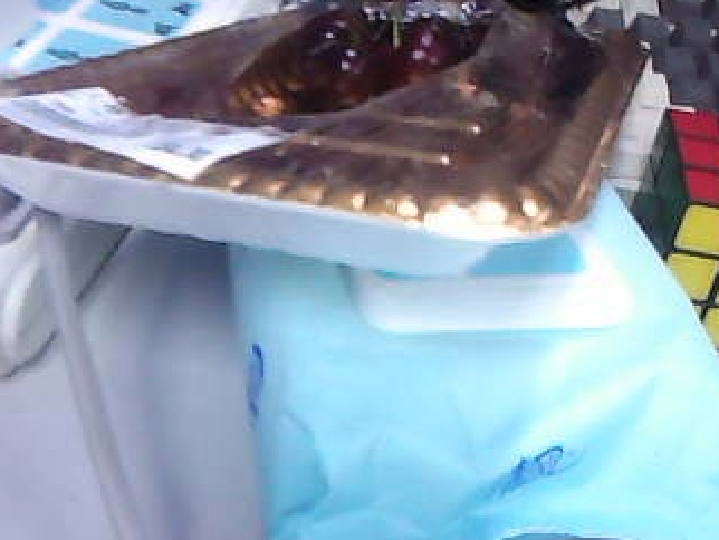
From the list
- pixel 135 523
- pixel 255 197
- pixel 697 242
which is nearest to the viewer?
pixel 255 197

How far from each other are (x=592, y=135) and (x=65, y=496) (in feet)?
0.510

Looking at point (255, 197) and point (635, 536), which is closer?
point (255, 197)

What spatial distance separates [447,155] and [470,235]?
37mm

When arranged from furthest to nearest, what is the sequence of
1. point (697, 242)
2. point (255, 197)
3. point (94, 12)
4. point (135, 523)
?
1. point (94, 12)
2. point (697, 242)
3. point (135, 523)
4. point (255, 197)

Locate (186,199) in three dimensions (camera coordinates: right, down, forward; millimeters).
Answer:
(-32, -13, 194)

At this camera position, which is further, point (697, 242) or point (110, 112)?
point (697, 242)

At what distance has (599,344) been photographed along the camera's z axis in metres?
0.249

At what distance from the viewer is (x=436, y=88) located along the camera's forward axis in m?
0.271

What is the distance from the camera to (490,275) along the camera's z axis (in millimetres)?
260

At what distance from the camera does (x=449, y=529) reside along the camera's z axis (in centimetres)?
22.5

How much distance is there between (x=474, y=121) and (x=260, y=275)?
0.218 feet

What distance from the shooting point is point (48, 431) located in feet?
0.919

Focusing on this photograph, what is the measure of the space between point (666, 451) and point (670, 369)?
21 mm

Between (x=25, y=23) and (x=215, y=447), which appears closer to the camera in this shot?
(x=215, y=447)

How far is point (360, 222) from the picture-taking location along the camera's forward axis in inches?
7.28

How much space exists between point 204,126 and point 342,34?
111 mm

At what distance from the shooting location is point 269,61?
0.973ft

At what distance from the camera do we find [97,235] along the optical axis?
316mm

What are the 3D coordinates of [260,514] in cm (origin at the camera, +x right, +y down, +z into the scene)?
(-2.4, 6.1, 26.5)

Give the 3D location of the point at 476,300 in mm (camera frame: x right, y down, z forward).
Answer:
(29, 8, 252)

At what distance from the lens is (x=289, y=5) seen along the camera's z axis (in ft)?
1.516

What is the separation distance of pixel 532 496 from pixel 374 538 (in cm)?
3.8
